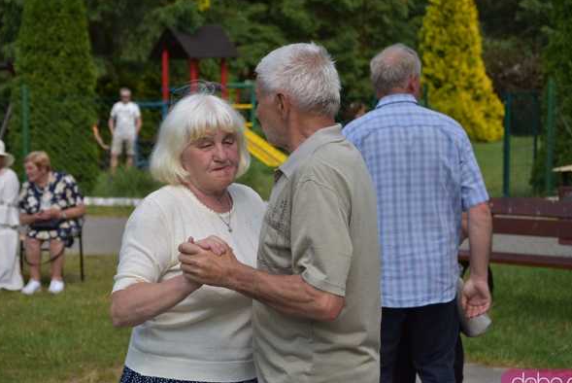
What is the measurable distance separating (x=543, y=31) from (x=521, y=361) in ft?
119

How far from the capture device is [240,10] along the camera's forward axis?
36.4 meters

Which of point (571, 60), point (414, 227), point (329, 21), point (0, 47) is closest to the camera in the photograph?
point (414, 227)

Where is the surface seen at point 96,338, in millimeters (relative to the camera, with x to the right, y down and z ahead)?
(-1382, 1074, 8212)

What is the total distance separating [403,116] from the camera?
4895 mm

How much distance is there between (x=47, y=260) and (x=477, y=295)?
857cm

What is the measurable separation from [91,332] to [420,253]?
4225mm

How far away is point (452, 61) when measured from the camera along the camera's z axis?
3562 cm

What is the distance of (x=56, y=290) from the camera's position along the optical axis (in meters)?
10.6

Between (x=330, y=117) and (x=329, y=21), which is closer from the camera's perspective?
(x=330, y=117)

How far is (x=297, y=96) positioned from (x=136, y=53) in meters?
27.3

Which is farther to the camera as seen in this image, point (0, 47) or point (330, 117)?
point (0, 47)

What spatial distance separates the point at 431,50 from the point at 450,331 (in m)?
31.8

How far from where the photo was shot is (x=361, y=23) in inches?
1566

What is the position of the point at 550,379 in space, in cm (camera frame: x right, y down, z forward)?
(161, 115, 687)

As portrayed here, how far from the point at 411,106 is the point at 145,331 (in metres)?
2.05

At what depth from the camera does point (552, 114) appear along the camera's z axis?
17.4 metres

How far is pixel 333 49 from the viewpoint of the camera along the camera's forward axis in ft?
124

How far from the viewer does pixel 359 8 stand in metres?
39.3

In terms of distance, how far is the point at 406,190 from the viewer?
484 centimetres

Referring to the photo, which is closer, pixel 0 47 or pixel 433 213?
pixel 433 213

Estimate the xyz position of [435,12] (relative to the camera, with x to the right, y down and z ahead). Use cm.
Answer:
(476, -571, 3583)

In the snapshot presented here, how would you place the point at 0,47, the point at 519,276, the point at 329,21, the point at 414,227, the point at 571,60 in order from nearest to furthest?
the point at 414,227 → the point at 519,276 → the point at 571,60 → the point at 0,47 → the point at 329,21
